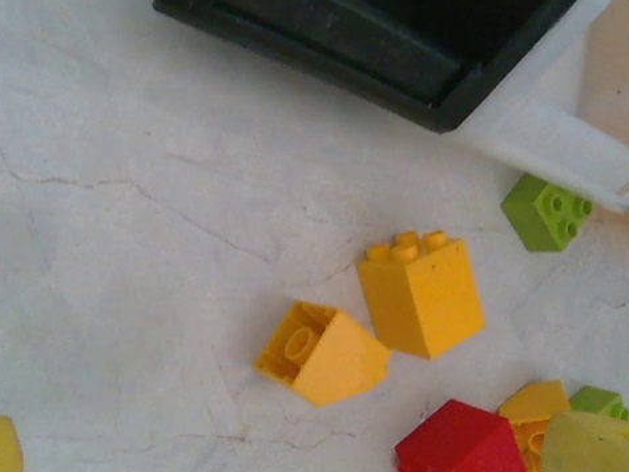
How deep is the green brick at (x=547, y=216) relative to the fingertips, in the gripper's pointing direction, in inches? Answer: 6.2in.
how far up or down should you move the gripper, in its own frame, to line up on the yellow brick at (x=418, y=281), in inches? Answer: 1.0in down.
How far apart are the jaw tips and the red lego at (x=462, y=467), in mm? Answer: 144mm.
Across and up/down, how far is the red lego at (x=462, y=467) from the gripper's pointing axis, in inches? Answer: 2.9in right, 3.8in down.
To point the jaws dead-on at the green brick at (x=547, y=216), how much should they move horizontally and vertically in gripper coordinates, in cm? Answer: 12.8cm right, 2.3cm down.
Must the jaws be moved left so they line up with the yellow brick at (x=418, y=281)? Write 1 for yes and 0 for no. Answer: 0
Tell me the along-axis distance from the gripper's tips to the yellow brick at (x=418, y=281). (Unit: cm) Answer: 10.0cm.
